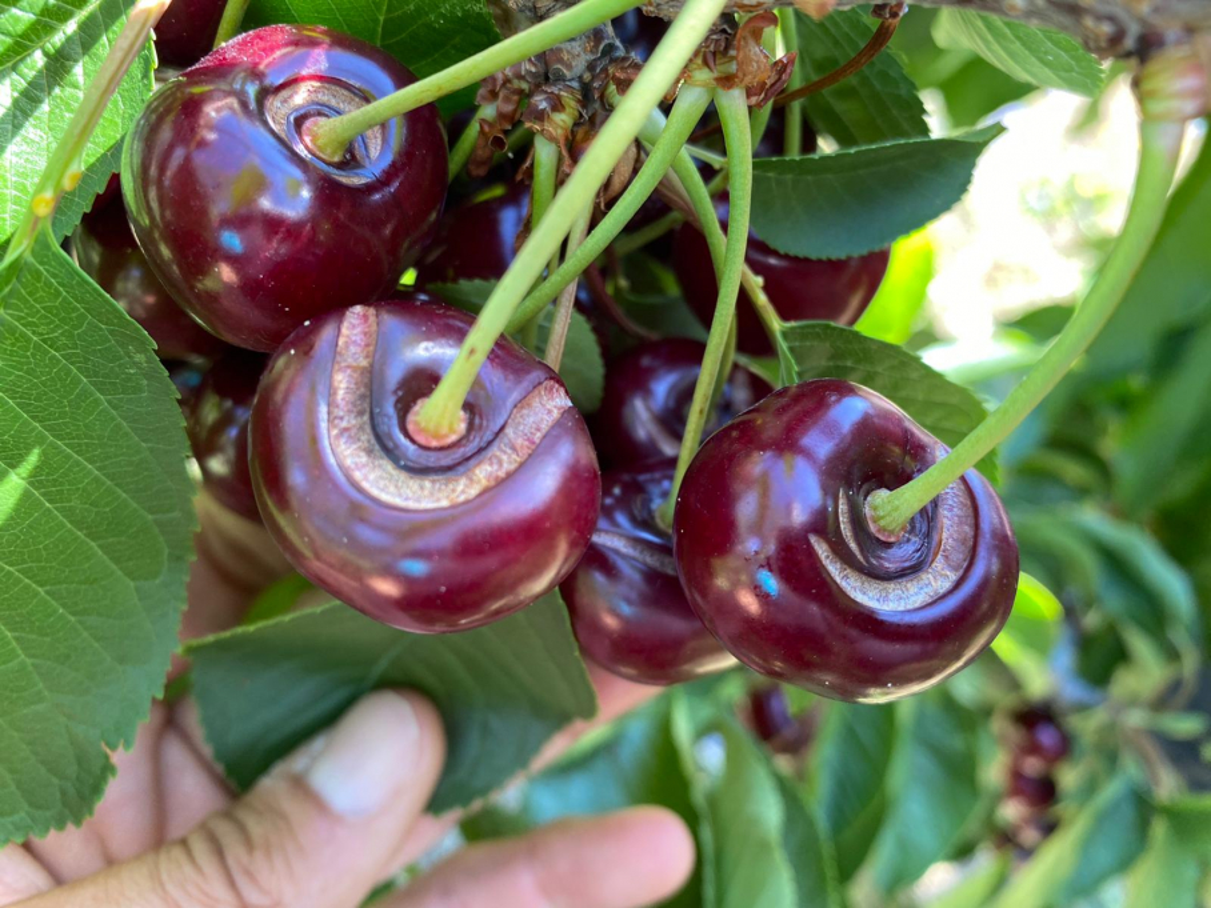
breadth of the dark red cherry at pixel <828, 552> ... 1 in
